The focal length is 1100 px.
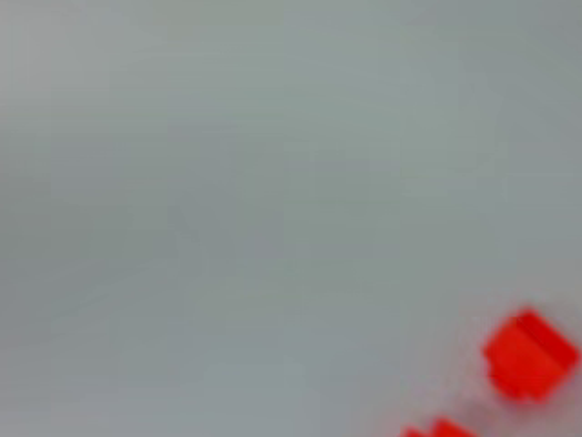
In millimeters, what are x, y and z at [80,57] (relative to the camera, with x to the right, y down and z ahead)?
(-50, -39, 266)

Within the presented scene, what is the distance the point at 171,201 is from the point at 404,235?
0.053 metres

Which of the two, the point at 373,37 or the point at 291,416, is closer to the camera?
the point at 291,416

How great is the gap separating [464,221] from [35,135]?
0.332ft

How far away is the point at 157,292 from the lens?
0.241m

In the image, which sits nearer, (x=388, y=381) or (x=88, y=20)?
(x=388, y=381)

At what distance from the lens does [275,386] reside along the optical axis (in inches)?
9.09

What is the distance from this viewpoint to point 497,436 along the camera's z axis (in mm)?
224

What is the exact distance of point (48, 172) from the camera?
254 millimetres

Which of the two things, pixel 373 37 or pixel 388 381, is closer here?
pixel 388 381

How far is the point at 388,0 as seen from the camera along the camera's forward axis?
0.267 metres

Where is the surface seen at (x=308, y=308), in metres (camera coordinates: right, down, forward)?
(0.004, 0.019, 0.237)

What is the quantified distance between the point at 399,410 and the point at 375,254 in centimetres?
3.5

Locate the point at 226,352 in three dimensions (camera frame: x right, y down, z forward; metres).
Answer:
(-0.014, 0.029, 0.234)

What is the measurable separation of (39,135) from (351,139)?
73 mm

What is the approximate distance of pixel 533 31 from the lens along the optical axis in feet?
0.857

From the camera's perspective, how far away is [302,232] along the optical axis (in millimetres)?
244

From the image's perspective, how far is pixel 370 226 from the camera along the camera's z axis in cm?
24.4

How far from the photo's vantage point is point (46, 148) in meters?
0.256

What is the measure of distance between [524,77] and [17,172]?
4.70 inches

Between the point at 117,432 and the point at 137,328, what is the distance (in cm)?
2.3
